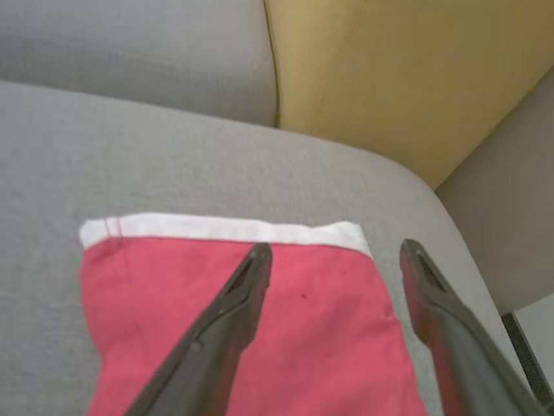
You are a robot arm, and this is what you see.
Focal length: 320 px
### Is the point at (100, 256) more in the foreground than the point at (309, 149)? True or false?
true

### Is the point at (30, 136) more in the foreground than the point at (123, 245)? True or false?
false

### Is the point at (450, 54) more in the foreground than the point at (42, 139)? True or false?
false

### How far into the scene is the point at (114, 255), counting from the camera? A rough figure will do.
roughly 160 mm

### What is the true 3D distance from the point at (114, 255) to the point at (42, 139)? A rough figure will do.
roughly 136 mm

